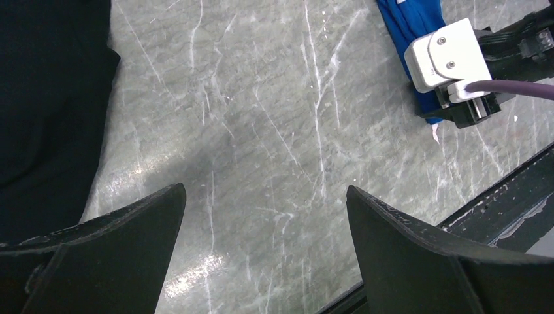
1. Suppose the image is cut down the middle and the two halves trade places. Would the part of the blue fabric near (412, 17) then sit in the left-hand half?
yes
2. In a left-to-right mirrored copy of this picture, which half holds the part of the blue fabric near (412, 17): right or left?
left
